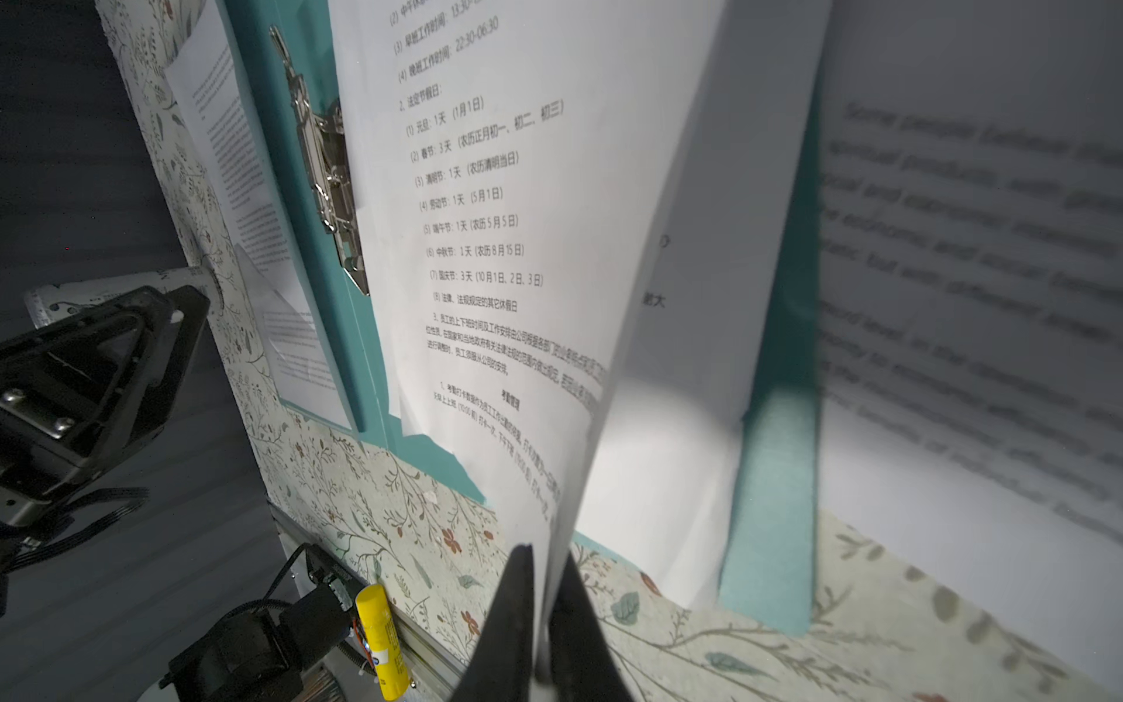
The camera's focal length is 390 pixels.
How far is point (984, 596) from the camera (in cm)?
9.2
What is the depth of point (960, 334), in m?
0.083
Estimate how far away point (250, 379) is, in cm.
50.5
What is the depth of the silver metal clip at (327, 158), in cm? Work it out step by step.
Real size ≈ 2.0 cm
Edges: (305, 164), (346, 153)
Size in the image = √((346 - 305)² + (164 - 153)²) = 42 px
Distance = focal length · real size / size in the image = 390 · 2.0 / 42 = 18.6 cm
